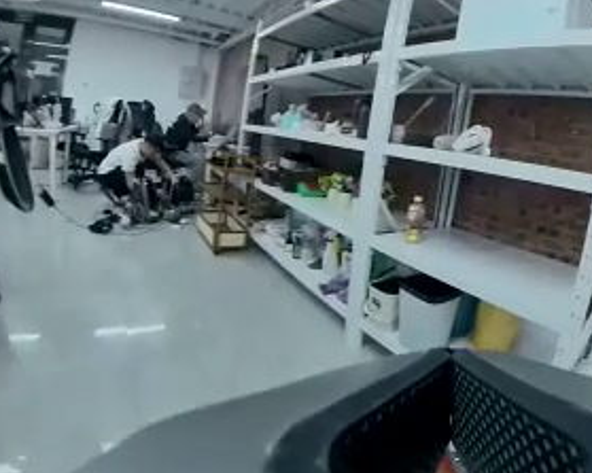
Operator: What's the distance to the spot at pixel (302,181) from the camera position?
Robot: 2.30 m
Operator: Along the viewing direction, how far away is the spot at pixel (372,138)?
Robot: 1.35 m
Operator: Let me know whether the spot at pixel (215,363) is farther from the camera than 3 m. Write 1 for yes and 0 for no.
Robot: 0
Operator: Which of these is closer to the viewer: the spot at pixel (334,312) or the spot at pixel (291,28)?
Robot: the spot at pixel (334,312)
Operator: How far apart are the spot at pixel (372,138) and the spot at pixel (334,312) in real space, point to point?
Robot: 1.08 m
